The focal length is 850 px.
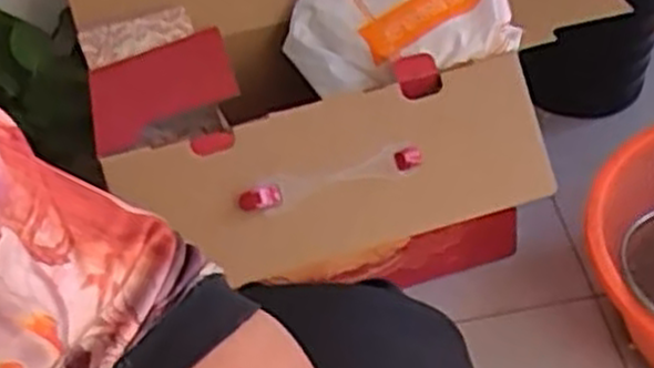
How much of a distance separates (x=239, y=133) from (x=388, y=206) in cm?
14.6

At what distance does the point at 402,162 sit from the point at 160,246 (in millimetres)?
468

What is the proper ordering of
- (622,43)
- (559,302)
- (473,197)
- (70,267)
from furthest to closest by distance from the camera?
(622,43), (559,302), (473,197), (70,267)

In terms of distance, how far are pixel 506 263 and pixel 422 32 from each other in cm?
31.6

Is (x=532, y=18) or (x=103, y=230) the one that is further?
(x=532, y=18)

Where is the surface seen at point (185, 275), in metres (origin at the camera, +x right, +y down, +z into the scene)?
(-0.050, 0.033, 0.308)

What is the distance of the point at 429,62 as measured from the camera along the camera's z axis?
775mm

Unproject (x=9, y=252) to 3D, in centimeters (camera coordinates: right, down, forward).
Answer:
(-9.3, 2.1, 26.1)

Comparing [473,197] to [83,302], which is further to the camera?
[473,197]

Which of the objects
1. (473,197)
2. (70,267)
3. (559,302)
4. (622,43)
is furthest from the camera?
(622,43)

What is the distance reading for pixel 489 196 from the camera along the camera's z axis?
2.486ft

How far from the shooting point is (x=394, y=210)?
2.499 feet

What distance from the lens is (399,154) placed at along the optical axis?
2.489 ft

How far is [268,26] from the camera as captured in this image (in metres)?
0.861

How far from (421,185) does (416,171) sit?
0.046ft

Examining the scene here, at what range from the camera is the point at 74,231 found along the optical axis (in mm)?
285

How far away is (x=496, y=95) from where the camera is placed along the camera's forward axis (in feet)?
2.559

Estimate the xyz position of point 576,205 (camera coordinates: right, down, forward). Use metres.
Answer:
(0.353, 0.030, 1.180)

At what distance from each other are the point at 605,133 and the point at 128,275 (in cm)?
107.9

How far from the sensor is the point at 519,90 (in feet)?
2.572

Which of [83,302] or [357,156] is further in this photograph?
[357,156]

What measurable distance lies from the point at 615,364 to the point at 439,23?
392 millimetres

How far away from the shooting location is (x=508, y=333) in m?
0.922
